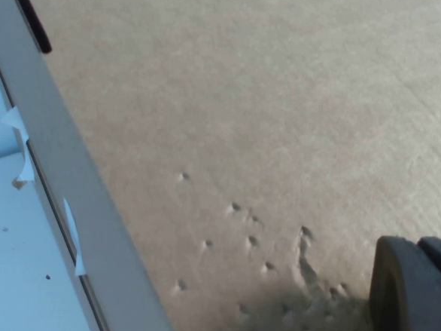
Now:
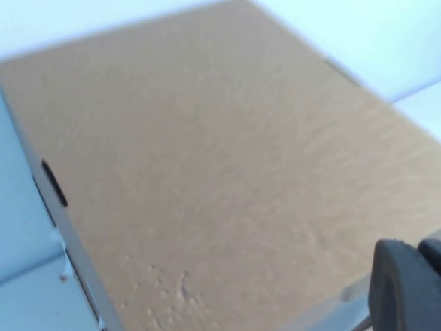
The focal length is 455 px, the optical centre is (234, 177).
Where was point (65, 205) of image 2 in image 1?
[46, 51]
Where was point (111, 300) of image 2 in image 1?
[147, 271]
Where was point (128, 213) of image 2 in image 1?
[179, 85]
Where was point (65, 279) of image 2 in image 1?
[21, 186]
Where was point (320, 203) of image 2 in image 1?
out of view
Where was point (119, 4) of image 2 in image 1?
out of view
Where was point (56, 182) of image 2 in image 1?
[27, 1]
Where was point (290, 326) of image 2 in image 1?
out of view
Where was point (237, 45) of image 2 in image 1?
out of view
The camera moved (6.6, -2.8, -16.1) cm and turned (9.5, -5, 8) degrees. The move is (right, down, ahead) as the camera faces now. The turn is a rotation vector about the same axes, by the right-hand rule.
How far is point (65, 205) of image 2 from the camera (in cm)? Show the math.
Match in image 1: (46, 51)
Lens distortion: small
Without the rotation = (46, 51) rotated by (-9.5, 5, -8) degrees = (86, 155)
Disparity in y = 155 − 205 = -50 px
Pixels from centre = 155 − 177 = -22 px
Depth = (focal length × move down − pixels from centre × move ahead) / disparity = (455 × (-2.8) − (-22) × (-16.1)) / (-50) = (-1274 − 354.2) / (-50) = -1628.2 / (-50) = 32.6 cm
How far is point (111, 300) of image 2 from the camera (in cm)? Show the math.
Match in image 1: (147, 271)
Lens distortion: small
Without the rotation = (147, 271) rotated by (-9.5, 5, -8) degrees = (204, 360)
Disparity in x = 204 − 111 = 93 px
Pixels from centre = 204 − 234 = -30 px
Depth = (focal length × move right − pixels from centre × move ahead) / disparity = (455 × 6.6 − (-30) × (-16.1)) / 93 = (3003 − 483) / 93 = 2520 / 93 = 27.1 cm
